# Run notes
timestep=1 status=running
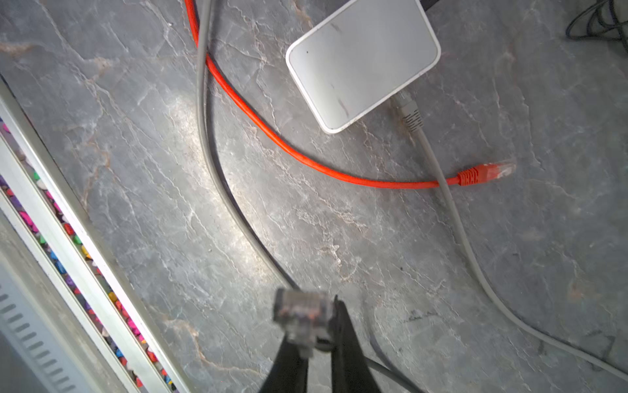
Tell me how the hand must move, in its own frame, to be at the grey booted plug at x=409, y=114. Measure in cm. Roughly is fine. right: 8 / up: 6 / forward: 13
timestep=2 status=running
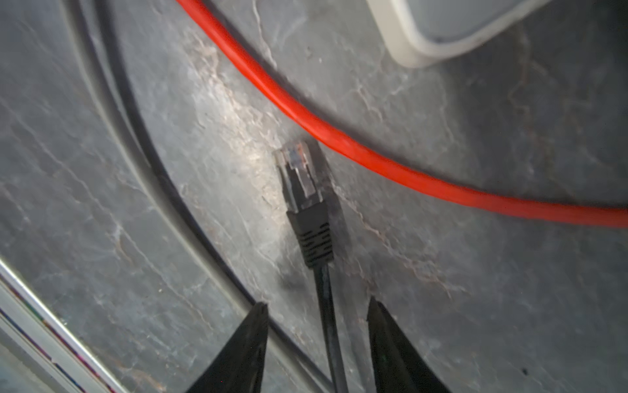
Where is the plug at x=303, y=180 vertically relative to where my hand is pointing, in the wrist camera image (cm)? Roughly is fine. up: 5
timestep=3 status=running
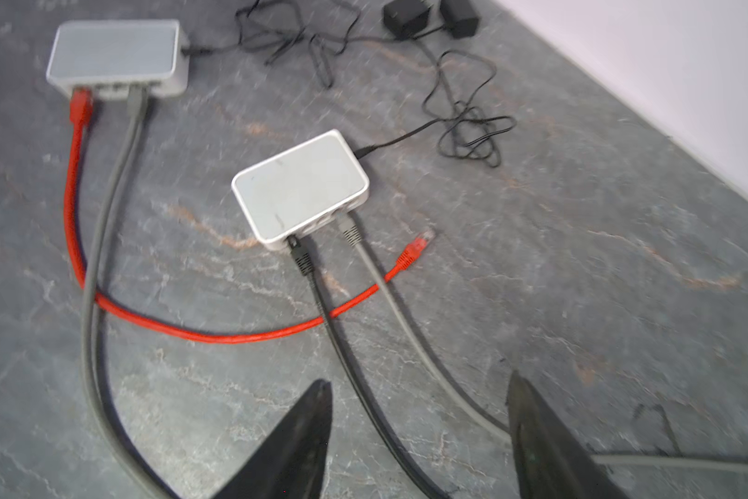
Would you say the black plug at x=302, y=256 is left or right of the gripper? left
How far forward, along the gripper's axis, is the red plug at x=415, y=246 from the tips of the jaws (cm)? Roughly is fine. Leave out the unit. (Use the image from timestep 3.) 18
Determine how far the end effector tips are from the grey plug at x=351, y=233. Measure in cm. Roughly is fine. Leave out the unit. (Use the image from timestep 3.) 20
